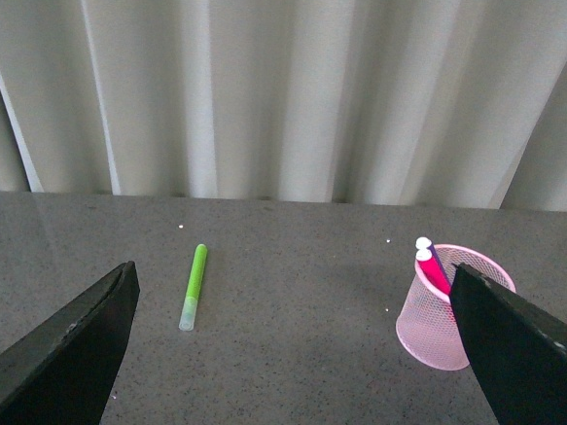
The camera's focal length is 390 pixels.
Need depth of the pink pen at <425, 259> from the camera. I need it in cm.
About 37.8 cm.
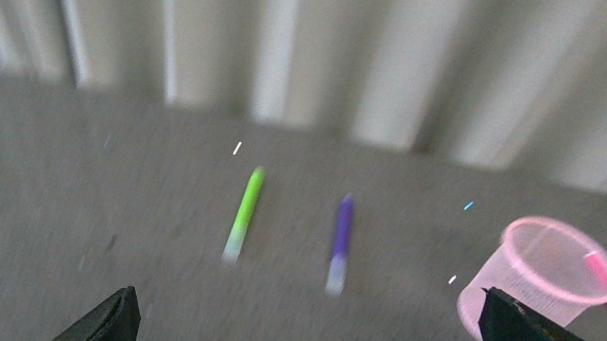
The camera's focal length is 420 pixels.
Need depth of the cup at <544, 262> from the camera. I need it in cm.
About 38.9 cm.
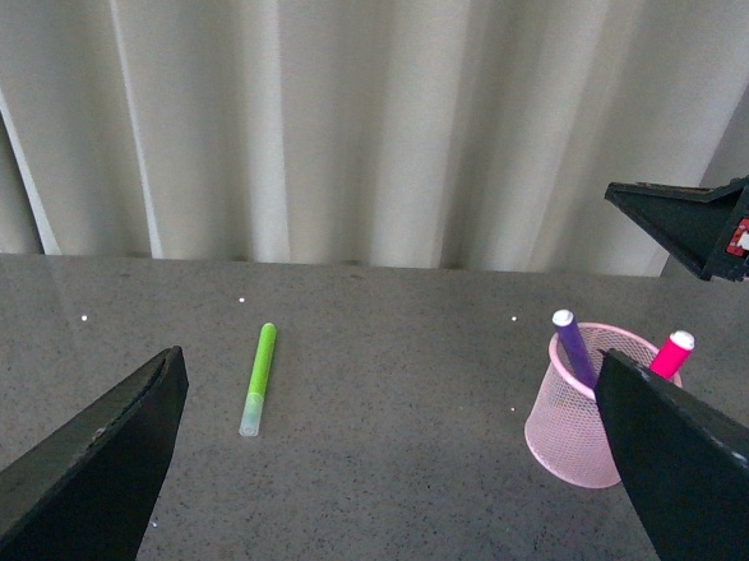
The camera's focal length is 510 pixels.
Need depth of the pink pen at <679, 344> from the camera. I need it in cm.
About 30.7 cm.
